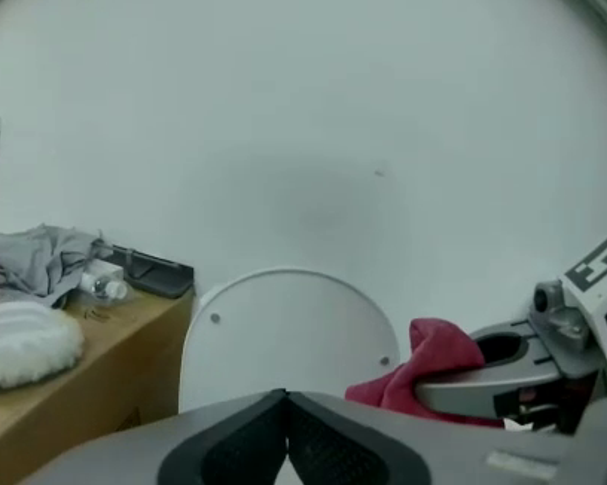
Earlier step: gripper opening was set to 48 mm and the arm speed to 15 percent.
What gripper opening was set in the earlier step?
The gripper opening was set to 48 mm.
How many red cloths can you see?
There is one red cloth, over on the right side.
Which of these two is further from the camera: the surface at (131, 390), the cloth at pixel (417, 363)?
surface at (131, 390)
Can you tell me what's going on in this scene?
The camera looks past a pair of dark gripper fingers toward a plain pale wall. On the left, a brown box-like surface holds a gray cloth, a fluffy white item and some other bits, while a white rounded panel stands in the middle. On the right, a red cloth is draped over a piece of gray and black equipment.
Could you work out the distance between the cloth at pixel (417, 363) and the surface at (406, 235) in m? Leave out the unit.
0.460
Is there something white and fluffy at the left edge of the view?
Yes, a white fluffy item is sitting at the left edge.
